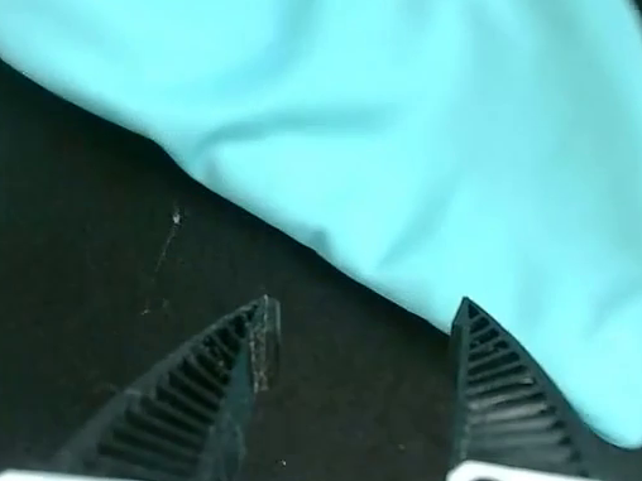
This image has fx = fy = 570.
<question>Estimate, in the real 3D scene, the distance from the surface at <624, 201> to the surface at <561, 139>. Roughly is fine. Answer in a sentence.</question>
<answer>The distance from the surface at <624, 201> to the surface at <561, 139> is 35 millimetres.</answer>
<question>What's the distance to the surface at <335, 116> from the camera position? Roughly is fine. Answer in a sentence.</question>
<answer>The surface at <335, 116> has a depth from the camera of 215 millimetres.</answer>
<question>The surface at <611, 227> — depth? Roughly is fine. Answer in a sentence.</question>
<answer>The surface at <611, 227> has a depth from the camera of 233 millimetres.</answer>
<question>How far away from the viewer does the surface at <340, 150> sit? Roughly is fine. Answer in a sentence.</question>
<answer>The distance between the lens and the surface at <340, 150> is 216 millimetres.</answer>
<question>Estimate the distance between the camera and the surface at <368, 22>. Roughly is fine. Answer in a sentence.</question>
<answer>Relative to the camera, the surface at <368, 22> sits at a depth of 218 millimetres.</answer>
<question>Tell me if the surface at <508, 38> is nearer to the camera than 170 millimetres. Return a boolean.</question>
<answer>False</answer>
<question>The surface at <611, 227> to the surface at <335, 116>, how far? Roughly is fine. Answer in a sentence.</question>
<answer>The actual distance between the surface at <611, 227> and the surface at <335, 116> is close to 118 millimetres.</answer>
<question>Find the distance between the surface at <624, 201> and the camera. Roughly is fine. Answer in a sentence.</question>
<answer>From the look of it, the surface at <624, 201> is 233 millimetres from the camera.</answer>
